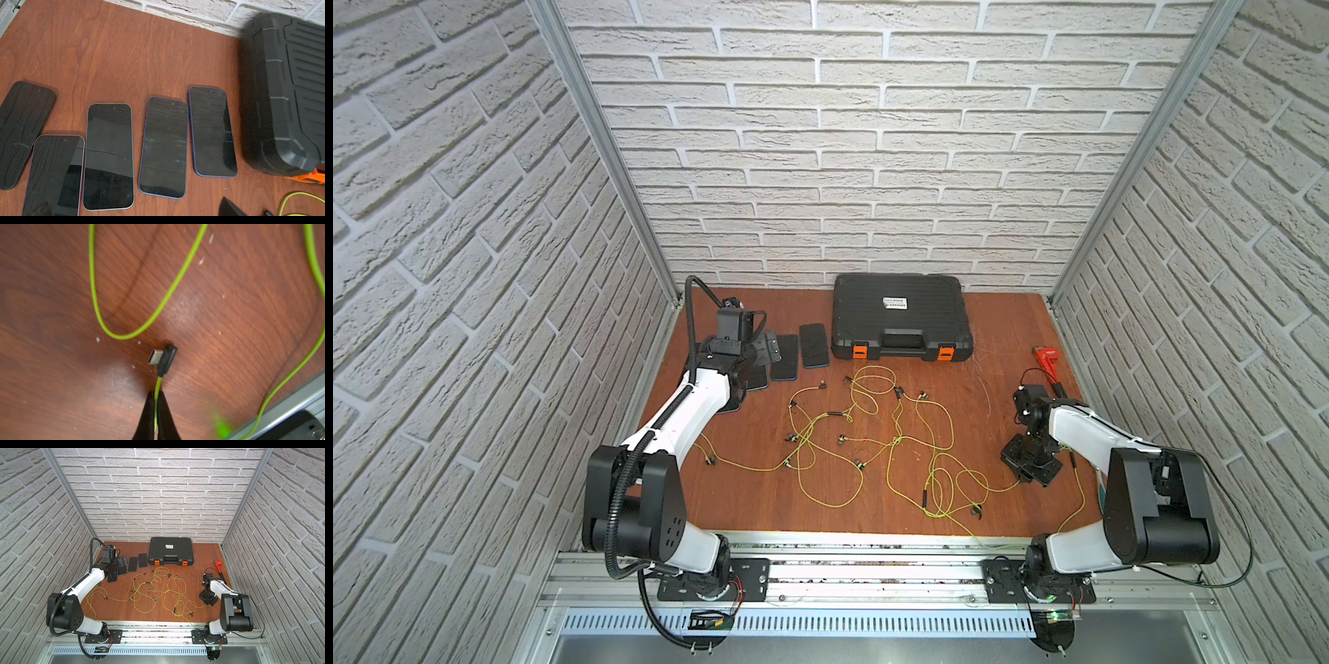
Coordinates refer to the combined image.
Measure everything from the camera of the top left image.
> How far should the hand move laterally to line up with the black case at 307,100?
25.7 cm to the right
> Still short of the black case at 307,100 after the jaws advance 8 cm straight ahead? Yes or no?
yes
